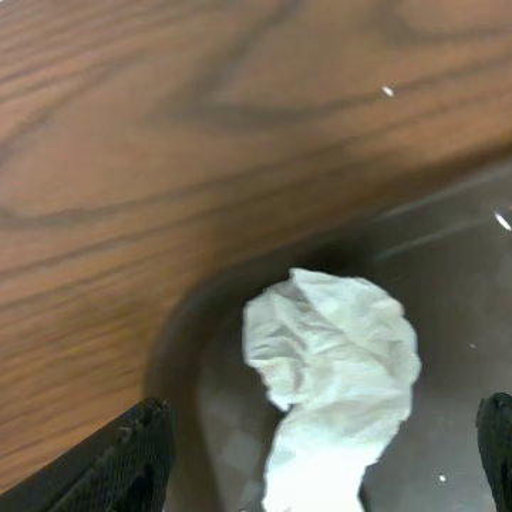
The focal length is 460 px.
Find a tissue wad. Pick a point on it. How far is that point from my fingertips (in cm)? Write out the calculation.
Where the fingertips would meet: at (317, 420), depth ~ 9.5 cm
Tissue wad: at (329, 336), depth ~ 14.7 cm
Forward = object depth - fingertip depth = 14.7 - 9.5 = 5.2 cm
Right of the fingertips ~ 0.3 cm
Down from the fingertips ~ -0.9 cm
Total distance = sqrt(forward**2 + right**2 + down**2) = sqrt(5.2**2 + 0.3**2 + (-0.9)**2) = 5.3 cm
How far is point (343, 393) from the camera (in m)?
0.139
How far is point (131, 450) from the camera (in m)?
0.076
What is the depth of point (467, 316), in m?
0.166
